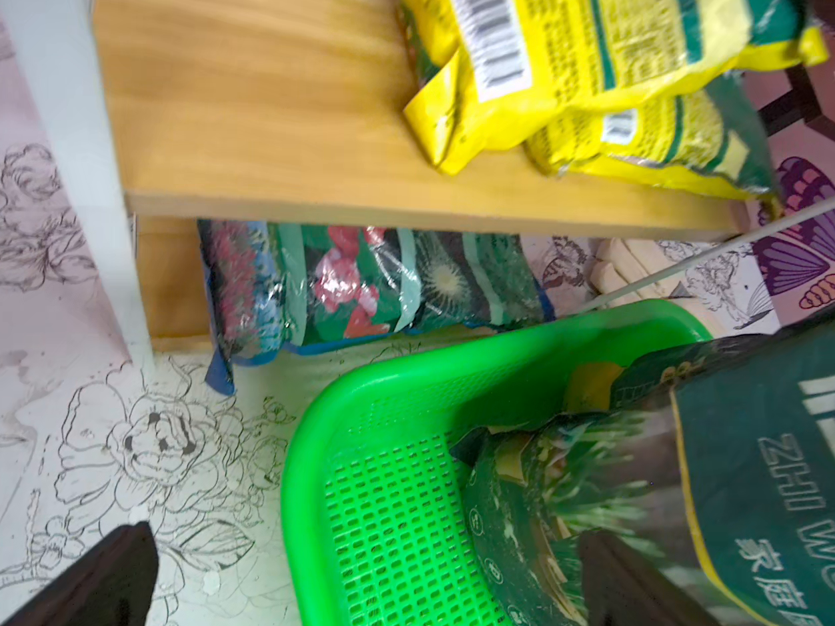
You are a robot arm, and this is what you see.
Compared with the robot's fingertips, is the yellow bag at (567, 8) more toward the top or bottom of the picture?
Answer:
Top
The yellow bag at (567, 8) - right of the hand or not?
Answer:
Yep
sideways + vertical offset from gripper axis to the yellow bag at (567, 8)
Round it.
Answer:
0.07 meters to the right / 0.10 meters up
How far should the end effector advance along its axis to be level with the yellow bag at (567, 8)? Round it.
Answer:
0.11 meters
